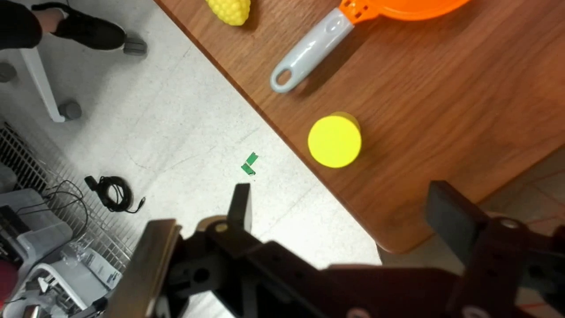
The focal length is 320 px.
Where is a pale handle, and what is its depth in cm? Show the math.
Position in the image: (324, 36)
Opposite edges: (272, 89), (344, 15)
Size in the image = sqrt((344 - 272)^2 + (89 - 15)^2) = 103 px
Physical size: about 6.4 cm
Distance = focal length * physical size / size in the image = 320 * 6.4 / 103 = 19.9 cm
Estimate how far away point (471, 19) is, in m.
0.207
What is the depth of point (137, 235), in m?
1.205
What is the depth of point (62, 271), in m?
1.067
